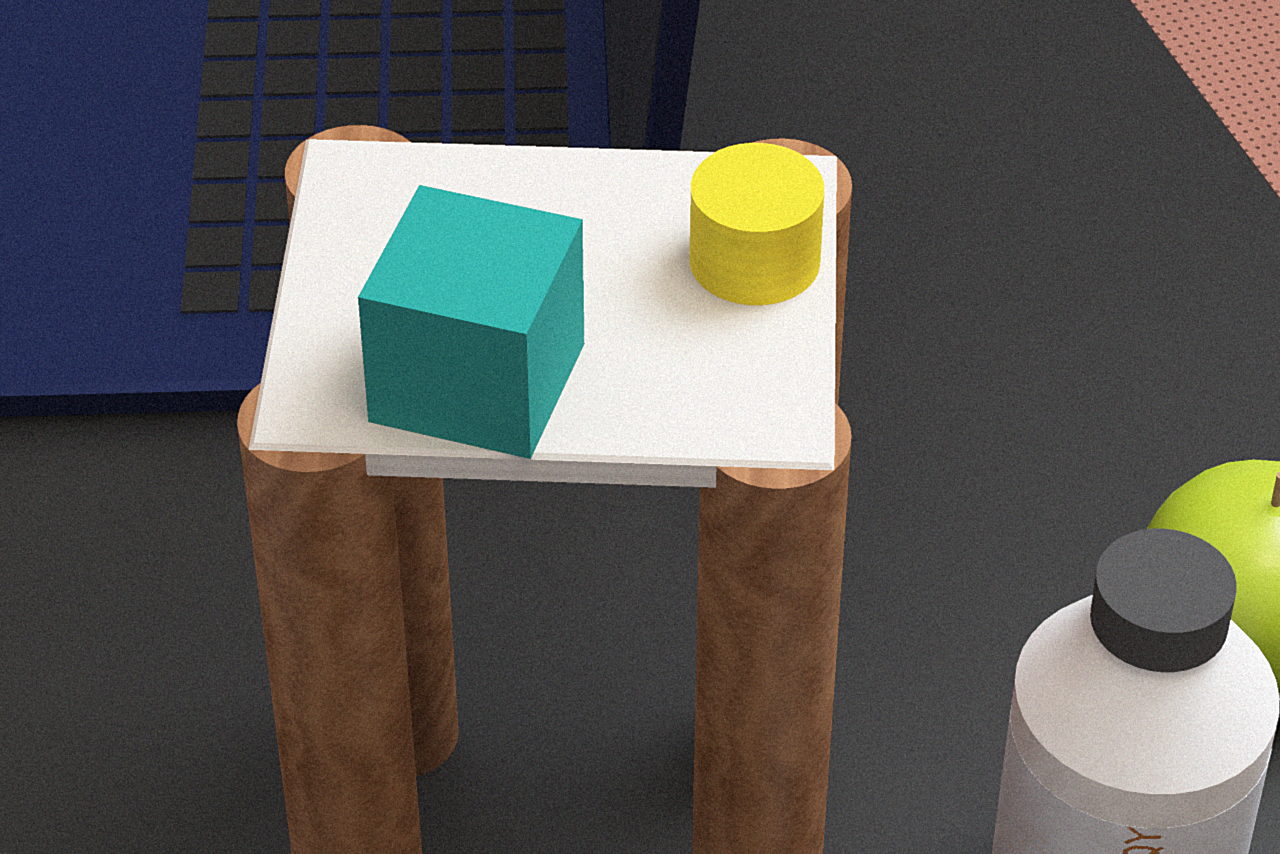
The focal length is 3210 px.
I wonder if the cube @ (x=473, y=320) is further away from the camera than the bottle @ (x=1140, y=713). Return a boolean. -> False
So how far is the bottle @ (x=1140, y=713) from the cube @ (x=473, y=320)? Use cm. Number only. -> 18.7
Let me check the distance from the point at (x=504, y=135) to the point at (x=571, y=173). Use cm. Number only. -> 28.3
nearer the camera? the point at (x=504, y=135) or the point at (x=430, y=192) -> point at (x=430, y=192)
Please give distance of the point at (x=1144, y=779) from the cap @ (x=756, y=223). Use cm. Number only. -> 15.6
The cap @ (x=756, y=223) — depth? Use cm. Number only. -> 63.5
